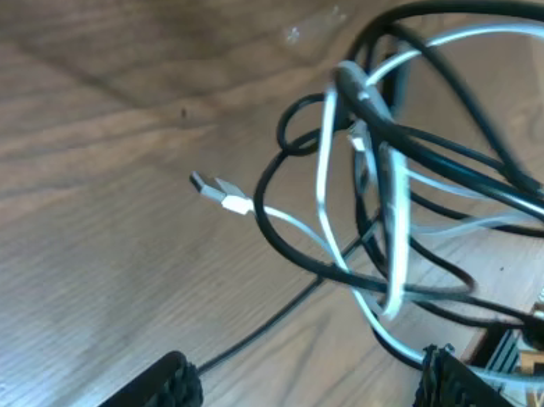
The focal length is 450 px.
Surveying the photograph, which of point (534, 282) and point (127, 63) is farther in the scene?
point (534, 282)

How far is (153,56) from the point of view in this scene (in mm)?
301

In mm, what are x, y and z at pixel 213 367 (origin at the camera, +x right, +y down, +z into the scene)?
(-39, 113, 311)

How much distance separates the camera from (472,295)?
0.55 m

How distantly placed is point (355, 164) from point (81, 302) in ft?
0.85

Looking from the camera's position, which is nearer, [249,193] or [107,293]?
[107,293]

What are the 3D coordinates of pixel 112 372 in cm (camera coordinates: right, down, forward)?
(-9.3, 9.9, 26.9)

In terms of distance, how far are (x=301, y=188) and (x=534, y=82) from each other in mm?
583

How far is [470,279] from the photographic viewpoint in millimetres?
549

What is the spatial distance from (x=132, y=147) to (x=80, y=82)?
4.6 centimetres

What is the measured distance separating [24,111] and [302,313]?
9.35 inches

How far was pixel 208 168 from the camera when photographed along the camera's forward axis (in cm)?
32.0

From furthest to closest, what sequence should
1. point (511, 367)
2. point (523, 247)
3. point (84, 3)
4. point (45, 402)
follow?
point (523, 247) > point (511, 367) > point (84, 3) > point (45, 402)

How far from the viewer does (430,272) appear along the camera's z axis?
0.49 meters

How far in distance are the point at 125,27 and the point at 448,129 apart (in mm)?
392

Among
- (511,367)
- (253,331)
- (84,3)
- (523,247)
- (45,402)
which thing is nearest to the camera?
(45,402)

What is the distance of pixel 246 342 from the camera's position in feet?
1.08

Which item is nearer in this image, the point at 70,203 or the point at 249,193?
the point at 70,203

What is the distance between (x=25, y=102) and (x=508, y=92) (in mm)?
646

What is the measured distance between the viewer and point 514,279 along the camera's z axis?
63.3 cm

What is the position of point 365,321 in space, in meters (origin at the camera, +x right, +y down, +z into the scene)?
(0.088, 0.111, 0.414)

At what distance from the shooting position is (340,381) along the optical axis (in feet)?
1.27

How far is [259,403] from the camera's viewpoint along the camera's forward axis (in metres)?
0.33
